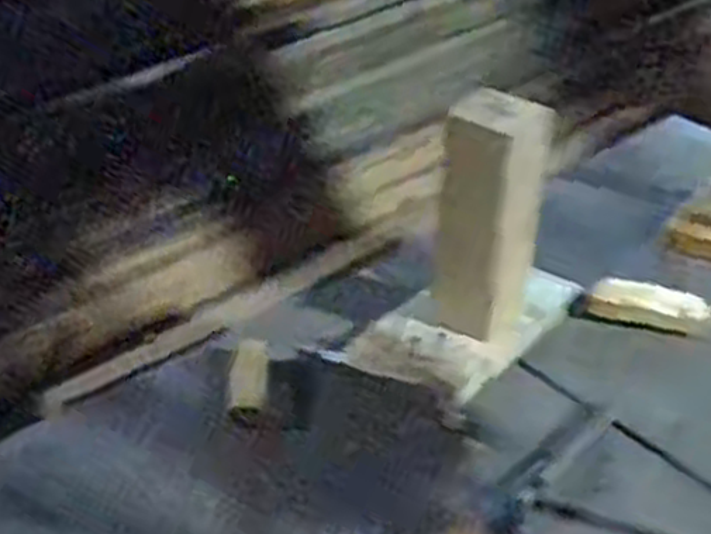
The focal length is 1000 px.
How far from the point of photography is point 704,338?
0.60 metres

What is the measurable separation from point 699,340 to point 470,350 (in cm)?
13.9

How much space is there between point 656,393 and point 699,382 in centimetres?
2.6

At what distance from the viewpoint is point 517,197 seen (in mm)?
537

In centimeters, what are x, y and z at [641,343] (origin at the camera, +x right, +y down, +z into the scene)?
(16.5, 4.4, 59.7)

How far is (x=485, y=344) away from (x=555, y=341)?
5.5cm

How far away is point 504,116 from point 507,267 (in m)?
0.08

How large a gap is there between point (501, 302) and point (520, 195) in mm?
69

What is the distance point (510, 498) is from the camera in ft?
1.55

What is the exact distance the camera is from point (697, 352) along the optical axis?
59.1cm

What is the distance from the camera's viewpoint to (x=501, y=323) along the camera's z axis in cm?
57.4

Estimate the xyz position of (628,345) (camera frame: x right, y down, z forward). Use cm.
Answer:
(15.7, 4.6, 59.6)

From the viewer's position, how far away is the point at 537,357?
587mm

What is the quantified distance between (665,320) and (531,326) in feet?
0.25

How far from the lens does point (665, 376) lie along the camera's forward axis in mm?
576

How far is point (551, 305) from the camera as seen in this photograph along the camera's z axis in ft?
2.02

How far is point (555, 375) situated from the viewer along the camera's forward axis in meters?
0.57

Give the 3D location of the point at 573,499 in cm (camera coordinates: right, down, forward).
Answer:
(10.4, 11.1, 48.7)
